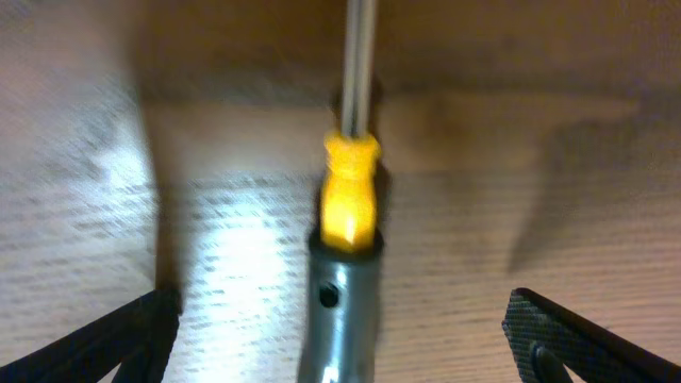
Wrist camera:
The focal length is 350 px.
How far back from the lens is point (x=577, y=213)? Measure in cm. 9.5
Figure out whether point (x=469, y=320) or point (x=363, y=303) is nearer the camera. point (x=363, y=303)
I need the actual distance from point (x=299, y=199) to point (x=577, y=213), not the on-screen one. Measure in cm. 7.6
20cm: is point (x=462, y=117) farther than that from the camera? no
